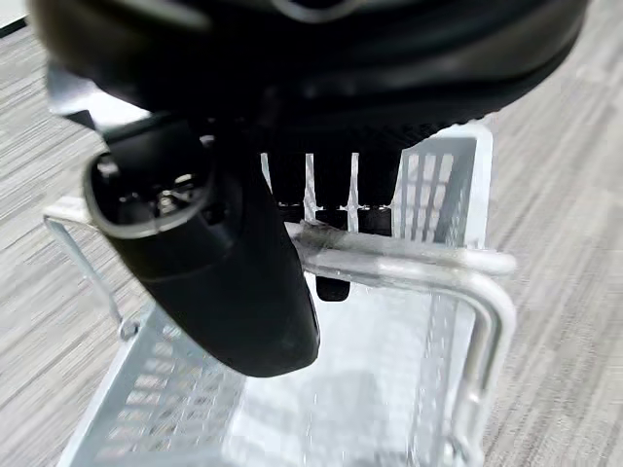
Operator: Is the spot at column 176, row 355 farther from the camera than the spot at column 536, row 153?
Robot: No.
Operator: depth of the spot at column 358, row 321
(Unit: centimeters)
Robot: 40.4 centimeters.
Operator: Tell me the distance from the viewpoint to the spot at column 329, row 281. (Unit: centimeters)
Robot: 13.8 centimeters.
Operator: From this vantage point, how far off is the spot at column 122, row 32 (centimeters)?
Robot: 4.0 centimeters.
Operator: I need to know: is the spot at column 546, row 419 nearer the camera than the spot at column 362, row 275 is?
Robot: No.
